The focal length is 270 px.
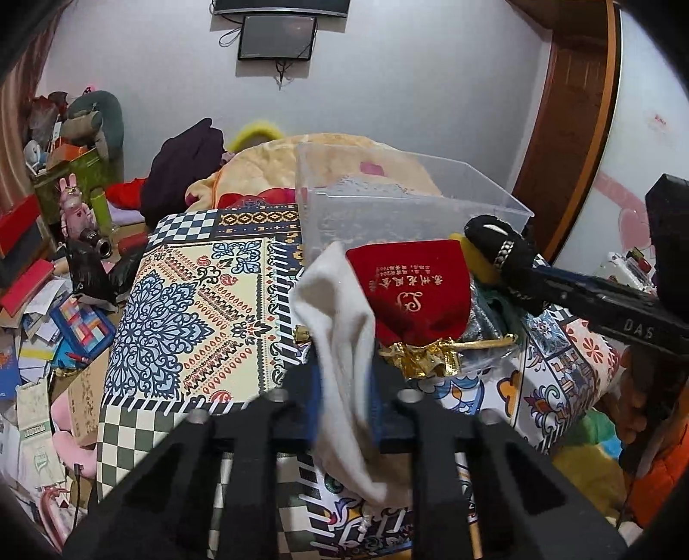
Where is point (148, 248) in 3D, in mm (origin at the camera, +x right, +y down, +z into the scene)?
(-220, -33, 235)

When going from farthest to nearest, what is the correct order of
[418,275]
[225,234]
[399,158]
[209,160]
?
[209,160] → [399,158] → [225,234] → [418,275]

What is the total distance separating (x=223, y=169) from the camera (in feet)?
2.280

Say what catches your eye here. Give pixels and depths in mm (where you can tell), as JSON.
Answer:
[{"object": "patterned cloth", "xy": [194, 310], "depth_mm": 185}, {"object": "clear plastic bin", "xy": [388, 203]}, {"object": "white sock", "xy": [340, 328], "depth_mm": 98}, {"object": "red velvet pouch", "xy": [414, 293], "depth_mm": 145}]

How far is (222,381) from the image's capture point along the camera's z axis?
0.483ft

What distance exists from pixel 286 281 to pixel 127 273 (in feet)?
1.730

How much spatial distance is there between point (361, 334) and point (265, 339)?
10.3 centimetres

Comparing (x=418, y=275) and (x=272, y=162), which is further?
(x=272, y=162)

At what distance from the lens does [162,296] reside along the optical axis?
0.190m

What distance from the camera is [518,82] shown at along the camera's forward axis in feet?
4.444

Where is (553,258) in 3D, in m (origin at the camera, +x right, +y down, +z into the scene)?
(1.177, -0.113, 1.154)

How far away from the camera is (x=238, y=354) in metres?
0.164

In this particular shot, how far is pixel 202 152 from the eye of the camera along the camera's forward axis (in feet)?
2.295

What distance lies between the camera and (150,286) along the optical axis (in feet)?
0.641

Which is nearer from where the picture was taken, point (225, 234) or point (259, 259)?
point (259, 259)

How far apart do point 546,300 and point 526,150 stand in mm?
2466

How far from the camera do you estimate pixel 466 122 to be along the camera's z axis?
5.170 feet

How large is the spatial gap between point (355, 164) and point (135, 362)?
1.088ft
